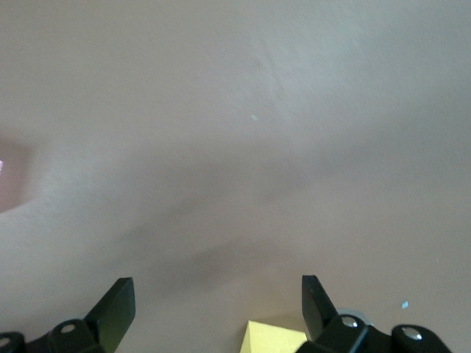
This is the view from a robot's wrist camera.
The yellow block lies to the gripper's right.
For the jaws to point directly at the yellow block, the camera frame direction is down.
